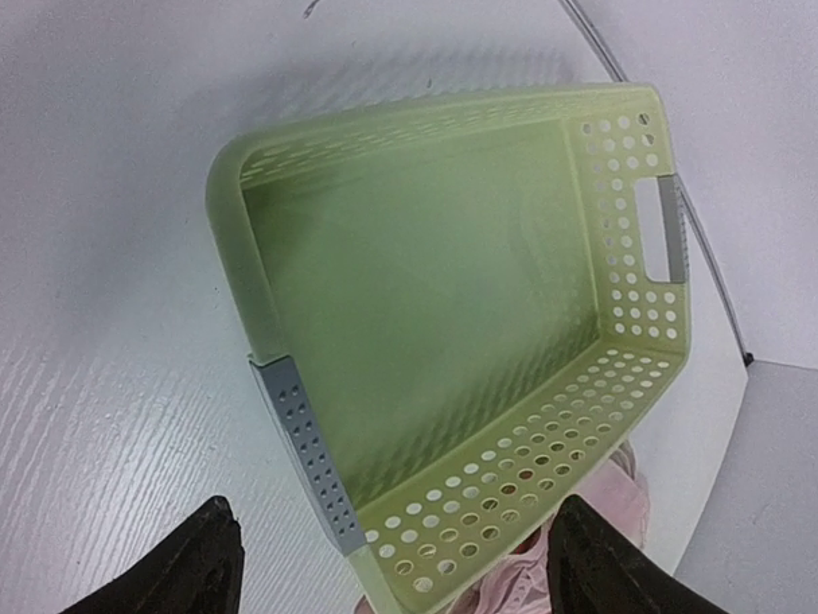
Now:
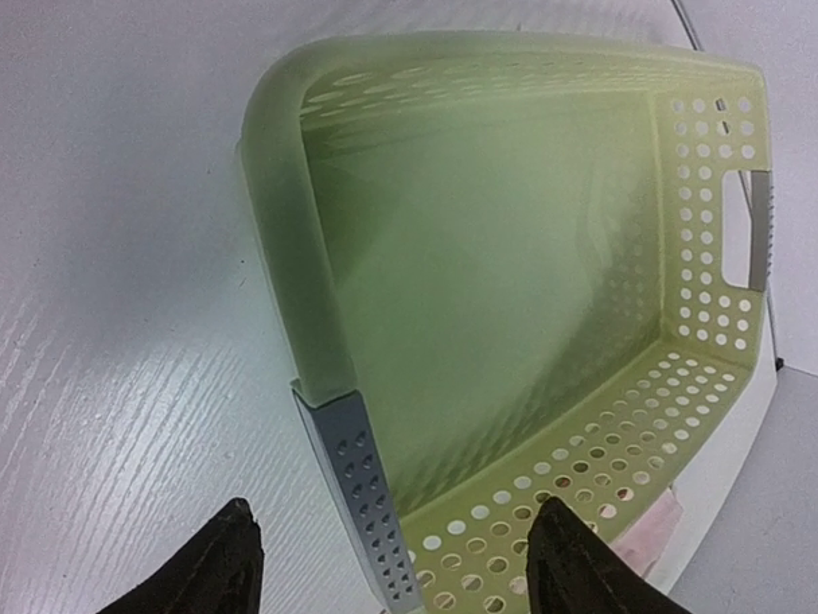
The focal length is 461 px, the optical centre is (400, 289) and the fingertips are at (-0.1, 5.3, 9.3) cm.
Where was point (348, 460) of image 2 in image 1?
[288, 407]
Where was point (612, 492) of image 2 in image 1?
[551, 469]
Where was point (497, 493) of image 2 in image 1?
[448, 479]
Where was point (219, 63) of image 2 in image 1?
[188, 141]
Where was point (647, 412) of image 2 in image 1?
[585, 401]
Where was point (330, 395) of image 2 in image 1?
[271, 357]
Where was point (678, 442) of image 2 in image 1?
[613, 422]
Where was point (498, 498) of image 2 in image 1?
[449, 483]
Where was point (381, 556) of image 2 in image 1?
[323, 490]
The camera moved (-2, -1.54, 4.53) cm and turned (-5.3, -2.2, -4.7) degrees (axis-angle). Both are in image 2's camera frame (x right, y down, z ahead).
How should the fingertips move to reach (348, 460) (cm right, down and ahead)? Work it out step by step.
In image 1: (288, 407)
Lens distortion: small
Without the rotation = (288, 407) rotated by (5.3, 2.2, 4.7) degrees = (301, 353)
Parallax in y = 353 - 460 = -107 px
Pixels from centre = 353 - 289 = 64 px
Depth = (focal length · move down - pixels from centre · move ahead) / parallax = (461 · (-1.54) - 64 · 4.53) / (-107) = (-709.94 - 289.92) / (-107) = -999.86 / (-107) = 9.3 cm
Right of the camera ≈ -1.1 cm
Down from the camera ≈ 3.7 cm
From the fingertips = (right, down, depth) - fingertips = (-1.1, 3.7, 9.3) - (-0.1, 5.3, 9.3) = (-1.0, -1.6, 0.0) cm
Is that point where the fingertips would close? maybe
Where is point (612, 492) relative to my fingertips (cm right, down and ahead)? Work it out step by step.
In image 1: (551, 469)
Lens distortion: too large to triangulate
Depth ≈ 20.2 cm
Right of the camera ≈ 10.8 cm
Down from the camera ≈ 10.3 cm
From the fingertips = (right, down, depth) - fingertips = (10.8, 10.3, 20.2) - (-0.1, 5.3, 9.3) = (10.9, 5.0, 10.9) cm
Is that point where the fingertips would close? no
